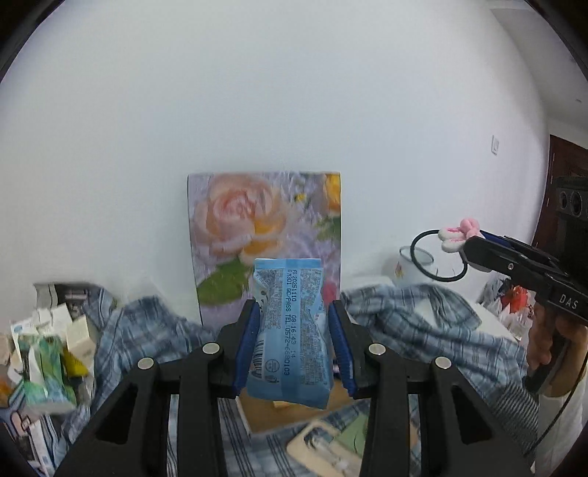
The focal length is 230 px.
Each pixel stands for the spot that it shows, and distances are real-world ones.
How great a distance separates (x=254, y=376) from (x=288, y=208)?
361 mm

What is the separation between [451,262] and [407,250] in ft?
1.44

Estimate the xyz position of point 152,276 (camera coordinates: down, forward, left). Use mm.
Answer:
(65, 431, 317)

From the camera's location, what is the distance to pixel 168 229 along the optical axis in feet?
1.34

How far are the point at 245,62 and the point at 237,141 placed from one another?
174mm

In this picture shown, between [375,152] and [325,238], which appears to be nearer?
[325,238]

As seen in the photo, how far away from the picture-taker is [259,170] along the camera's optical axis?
1.412 feet

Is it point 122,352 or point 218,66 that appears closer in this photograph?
point 122,352

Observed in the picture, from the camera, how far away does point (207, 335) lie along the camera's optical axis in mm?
361

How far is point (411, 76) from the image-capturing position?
446 mm

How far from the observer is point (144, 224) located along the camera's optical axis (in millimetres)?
384

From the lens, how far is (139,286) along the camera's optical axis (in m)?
0.42

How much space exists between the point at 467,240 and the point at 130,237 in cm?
53.2

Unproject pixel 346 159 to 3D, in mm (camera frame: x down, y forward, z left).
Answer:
(-204, 487, -123)

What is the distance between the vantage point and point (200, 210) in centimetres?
37.7

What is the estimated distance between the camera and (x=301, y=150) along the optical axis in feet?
1.46

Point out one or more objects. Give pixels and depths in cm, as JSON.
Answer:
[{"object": "flower painting", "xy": [264, 234], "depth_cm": 41.6}, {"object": "light blue soft packet", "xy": [290, 330], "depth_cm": 9.3}]

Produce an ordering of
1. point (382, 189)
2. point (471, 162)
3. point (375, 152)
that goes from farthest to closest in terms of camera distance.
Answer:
point (471, 162), point (382, 189), point (375, 152)
